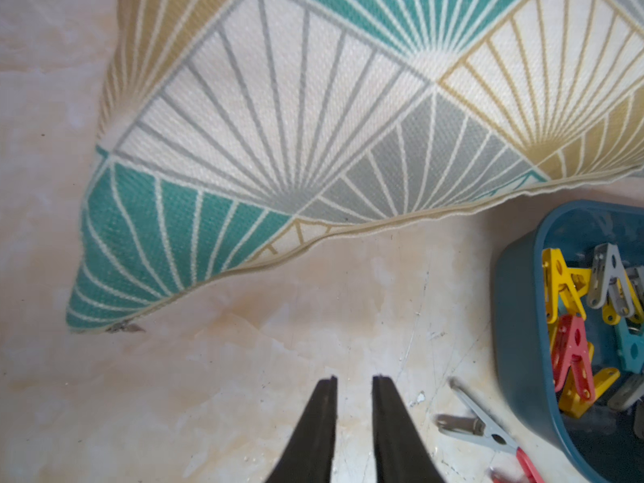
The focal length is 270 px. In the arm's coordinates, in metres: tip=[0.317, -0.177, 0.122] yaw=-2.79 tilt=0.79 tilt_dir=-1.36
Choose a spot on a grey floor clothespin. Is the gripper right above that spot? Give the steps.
Grey floor clothespin: pixel (607, 262)
Where the gripper would land: (329, 360)
Gap right in the image ≈ 0.227 m
Gap up in the image ≈ 0.070 m
Image right, in the arm's axes = (cos(yaw), sin(yaw)) = (cos(-2.79), sin(-2.79)) = (-0.939, -0.344)
Image up, in the arm's axes = (-sin(yaw), cos(yaw)) = (0.344, -0.939)
Move = gap right × image right + gap up × image up = 0.227 × (-0.939, -0.344) + 0.070 × (0.344, -0.939) = (-0.189, -0.144) m
Target = tip + move = (0.317, -0.177) + (-0.189, -0.144) = (0.128, -0.321) m
Distance to move = √((-0.189)² + (-0.144)²) = 0.238 m
Lined up (within 0.02 m)? 0.238 ≥ 0.02, so no
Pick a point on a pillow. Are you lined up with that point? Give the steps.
Pillow: pixel (296, 121)
Where the gripper would land: (329, 360)
Gap right in the image ≈ -0.024 m
Gap up in the image ≈ 0.089 m
Image right, in the arm's axes = (cos(yaw), sin(yaw)) = (cos(-2.79), sin(-2.79)) = (-0.939, -0.344)
Image up, in the arm's axes = (-sin(yaw), cos(yaw)) = (0.344, -0.939)
Move = gap right × image right + gap up × image up = -0.024 × (-0.939, -0.344) + 0.089 × (0.344, -0.939) = (0.053, -0.075) m
Target = tip + move = (0.317, -0.177) + (0.053, -0.075) = (0.370, -0.252) m
Distance to move = √(0.053² + (-0.075)²) = 0.092 m
Lined up (within 0.02 m)? 0.092 ≥ 0.02, so no
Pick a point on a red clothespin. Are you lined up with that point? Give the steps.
Red clothespin: pixel (570, 351)
Where the gripper would land: (329, 360)
Gap right in the image ≈ 0.178 m
Gap up in the image ≈ 0.005 m
Image right, in the arm's axes = (cos(yaw), sin(yaw)) = (cos(-2.79), sin(-2.79)) = (-0.939, -0.344)
Image up, in the arm's axes = (-sin(yaw), cos(yaw)) = (0.344, -0.939)
Move = gap right × image right + gap up × image up = 0.178 × (-0.939, -0.344) + 0.005 × (0.344, -0.939) = (-0.165, -0.066) m
Target = tip + move = (0.317, -0.177) + (-0.165, -0.066) = (0.152, -0.243) m
Distance to move = √((-0.165)² + (-0.066)²) = 0.178 m
Lined up (within 0.02 m)? 0.178 ≥ 0.02, so no
